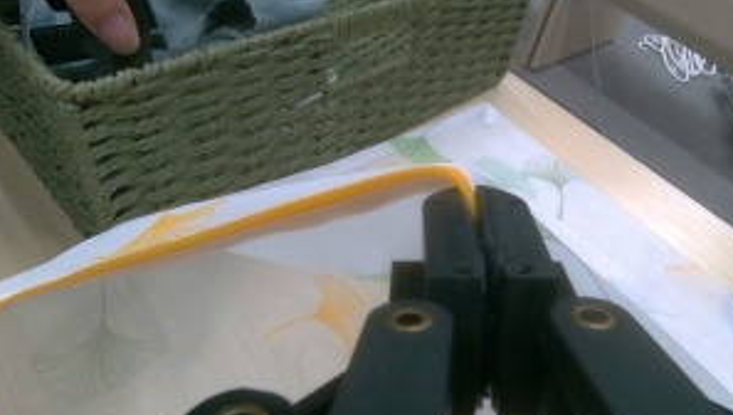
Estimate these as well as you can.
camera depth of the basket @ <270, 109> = 31.3 centimeters
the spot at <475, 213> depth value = 10.2 centimeters
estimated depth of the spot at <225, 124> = 29.7 centimeters
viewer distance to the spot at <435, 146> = 42.4 centimeters
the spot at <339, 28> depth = 31.1 centimeters
